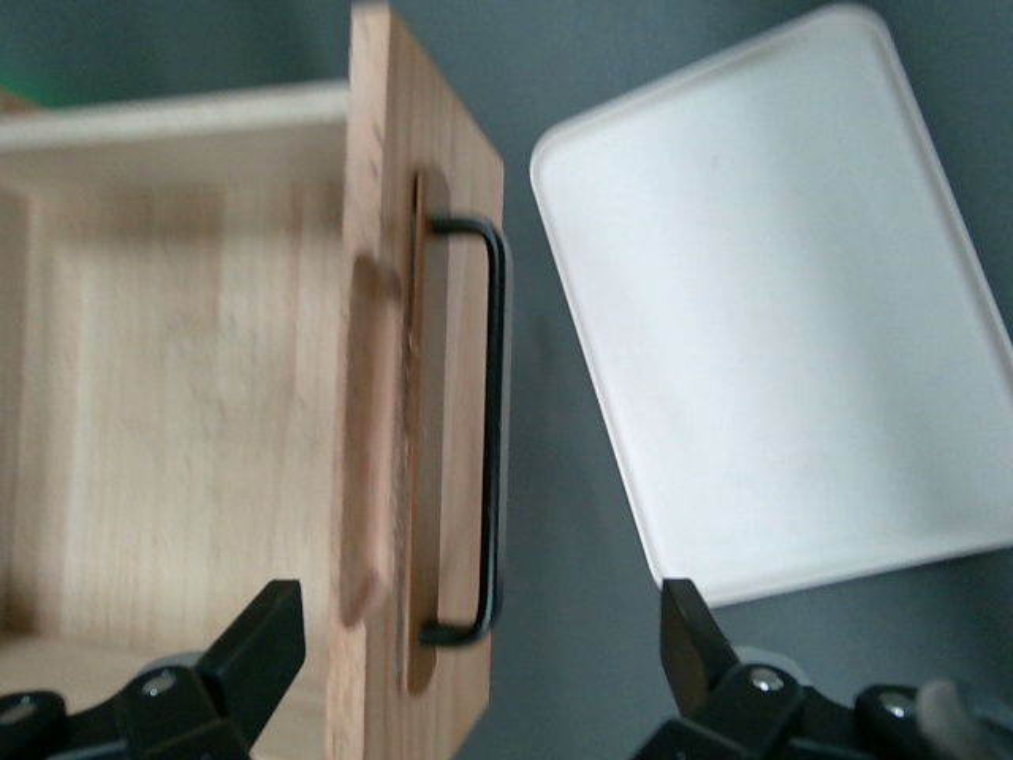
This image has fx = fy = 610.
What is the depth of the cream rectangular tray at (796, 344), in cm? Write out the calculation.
True size ≈ 39.4 cm
Edges: (709, 61), (866, 574)
Size in pixels = √((866 − 709)² + (574 − 61)²) = 536 px
Depth = focal length × true size ÷ size in pixels = 610 × 39.4 ÷ 536 = 44.8 cm
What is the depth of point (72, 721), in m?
0.10
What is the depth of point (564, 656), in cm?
48.1
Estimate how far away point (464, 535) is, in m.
0.26
